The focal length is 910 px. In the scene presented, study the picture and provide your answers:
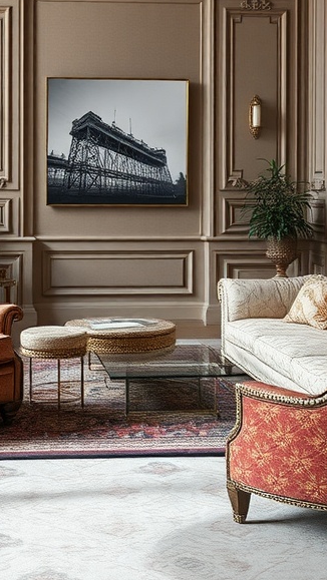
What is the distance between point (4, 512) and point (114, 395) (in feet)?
5.82

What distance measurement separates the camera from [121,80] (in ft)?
21.7

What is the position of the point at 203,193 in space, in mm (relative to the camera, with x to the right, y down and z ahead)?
(299, -726, 6808)

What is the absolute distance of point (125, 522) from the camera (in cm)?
302

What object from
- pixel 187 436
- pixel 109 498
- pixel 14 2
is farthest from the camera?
pixel 14 2

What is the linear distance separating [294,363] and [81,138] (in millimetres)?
3363

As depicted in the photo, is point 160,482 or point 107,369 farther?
point 107,369

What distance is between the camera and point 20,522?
300cm

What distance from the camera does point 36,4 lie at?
650cm

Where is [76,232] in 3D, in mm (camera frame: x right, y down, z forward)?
(-648, -426, 6734)

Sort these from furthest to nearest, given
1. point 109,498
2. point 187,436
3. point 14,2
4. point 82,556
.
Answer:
point 14,2
point 187,436
point 109,498
point 82,556

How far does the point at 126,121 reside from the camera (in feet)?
21.9

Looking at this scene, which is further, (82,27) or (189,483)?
(82,27)

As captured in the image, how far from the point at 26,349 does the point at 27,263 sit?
245 cm

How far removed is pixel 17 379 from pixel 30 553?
1.53 metres

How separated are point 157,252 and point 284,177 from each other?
3.60 ft

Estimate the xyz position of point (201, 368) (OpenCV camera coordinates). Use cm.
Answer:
(17, 35, 417)

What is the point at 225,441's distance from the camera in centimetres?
400

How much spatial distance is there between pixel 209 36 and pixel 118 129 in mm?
974

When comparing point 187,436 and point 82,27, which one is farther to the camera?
point 82,27

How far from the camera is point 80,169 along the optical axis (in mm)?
6647

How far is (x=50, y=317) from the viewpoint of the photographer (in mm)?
6744

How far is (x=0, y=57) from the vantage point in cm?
650
